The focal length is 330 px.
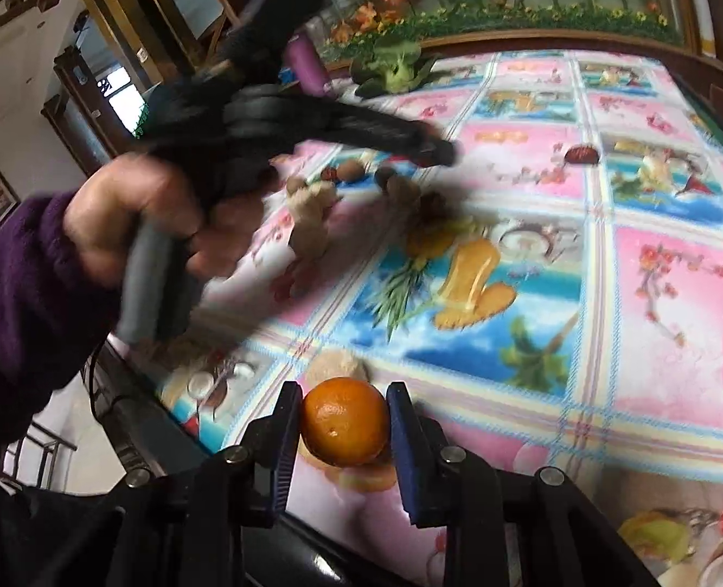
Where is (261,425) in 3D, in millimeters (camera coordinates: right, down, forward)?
(-30, 40, 92)

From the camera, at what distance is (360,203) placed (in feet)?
0.873

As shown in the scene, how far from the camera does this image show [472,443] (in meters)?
0.116

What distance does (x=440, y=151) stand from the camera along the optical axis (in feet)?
0.427

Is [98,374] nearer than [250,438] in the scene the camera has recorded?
No

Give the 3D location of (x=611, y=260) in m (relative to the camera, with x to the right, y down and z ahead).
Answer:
(0.138, -0.019, 0.146)

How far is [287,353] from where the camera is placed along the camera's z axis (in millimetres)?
181

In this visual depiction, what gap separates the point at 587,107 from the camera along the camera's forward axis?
272 millimetres

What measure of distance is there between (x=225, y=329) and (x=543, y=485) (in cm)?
20.6

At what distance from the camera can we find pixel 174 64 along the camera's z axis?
156.6 centimetres

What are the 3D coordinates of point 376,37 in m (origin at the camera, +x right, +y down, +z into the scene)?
(0.079, -1.102, 1.124)

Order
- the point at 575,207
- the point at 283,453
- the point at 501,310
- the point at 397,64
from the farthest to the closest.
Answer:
the point at 397,64 → the point at 575,207 → the point at 501,310 → the point at 283,453

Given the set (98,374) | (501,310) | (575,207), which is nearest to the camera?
(501,310)

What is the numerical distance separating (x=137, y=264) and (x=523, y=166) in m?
0.267

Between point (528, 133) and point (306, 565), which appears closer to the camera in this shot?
point (306, 565)

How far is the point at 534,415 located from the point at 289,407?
9.4 cm

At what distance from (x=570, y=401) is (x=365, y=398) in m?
0.084

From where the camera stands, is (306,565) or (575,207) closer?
(306,565)

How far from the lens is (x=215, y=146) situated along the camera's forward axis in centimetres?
10.7

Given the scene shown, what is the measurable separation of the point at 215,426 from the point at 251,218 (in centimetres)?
11.3

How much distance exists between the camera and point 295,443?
9.8cm

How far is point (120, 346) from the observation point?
0.843ft

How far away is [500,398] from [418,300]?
70 mm
